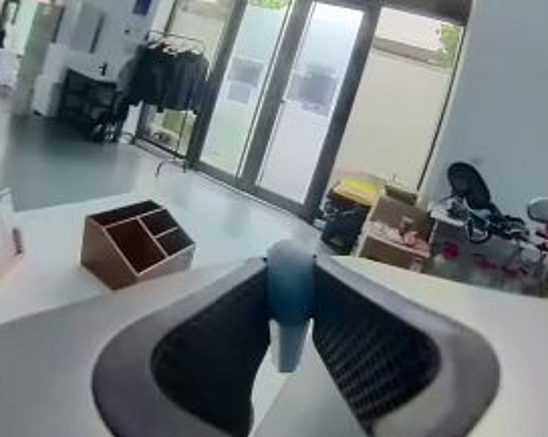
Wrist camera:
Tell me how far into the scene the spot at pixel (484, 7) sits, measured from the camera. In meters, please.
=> ~1.92 m
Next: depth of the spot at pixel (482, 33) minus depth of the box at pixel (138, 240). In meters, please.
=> ~1.34 m
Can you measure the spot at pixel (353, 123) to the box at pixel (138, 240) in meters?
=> ~2.71 m
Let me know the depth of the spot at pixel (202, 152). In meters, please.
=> ~3.60 m
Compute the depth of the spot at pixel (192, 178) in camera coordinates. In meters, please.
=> ~3.42 m
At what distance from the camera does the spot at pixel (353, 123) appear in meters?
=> ~2.93 m
